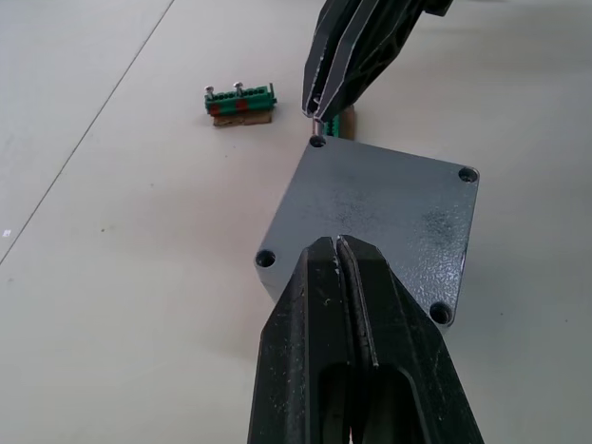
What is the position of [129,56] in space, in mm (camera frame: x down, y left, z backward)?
(-123, 124, -275)

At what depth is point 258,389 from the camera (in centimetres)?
5.8

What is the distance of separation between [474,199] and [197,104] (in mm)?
180

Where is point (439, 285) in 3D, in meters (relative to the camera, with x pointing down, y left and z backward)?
(0.021, -0.046, -0.121)

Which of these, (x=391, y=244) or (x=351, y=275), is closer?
(x=351, y=275)

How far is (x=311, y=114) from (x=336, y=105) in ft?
0.039

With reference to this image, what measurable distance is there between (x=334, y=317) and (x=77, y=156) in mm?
227

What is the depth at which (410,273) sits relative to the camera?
123 mm

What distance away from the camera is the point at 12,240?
205mm

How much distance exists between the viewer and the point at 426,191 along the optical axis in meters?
0.134

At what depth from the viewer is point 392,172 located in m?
0.138

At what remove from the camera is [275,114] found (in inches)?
8.95

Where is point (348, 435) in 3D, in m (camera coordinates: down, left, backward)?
(0.035, -0.009, -0.061)

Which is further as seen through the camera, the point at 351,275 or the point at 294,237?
the point at 294,237

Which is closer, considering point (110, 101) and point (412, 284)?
point (412, 284)

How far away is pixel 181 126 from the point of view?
232 mm

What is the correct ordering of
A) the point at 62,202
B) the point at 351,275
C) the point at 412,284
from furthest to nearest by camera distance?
the point at 62,202, the point at 412,284, the point at 351,275

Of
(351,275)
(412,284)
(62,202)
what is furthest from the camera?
(62,202)

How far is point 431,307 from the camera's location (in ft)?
0.387

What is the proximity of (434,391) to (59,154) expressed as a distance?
10.04 inches

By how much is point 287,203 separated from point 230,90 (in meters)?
0.136

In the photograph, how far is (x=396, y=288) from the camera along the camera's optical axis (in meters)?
0.071

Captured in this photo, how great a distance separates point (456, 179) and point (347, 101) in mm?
49
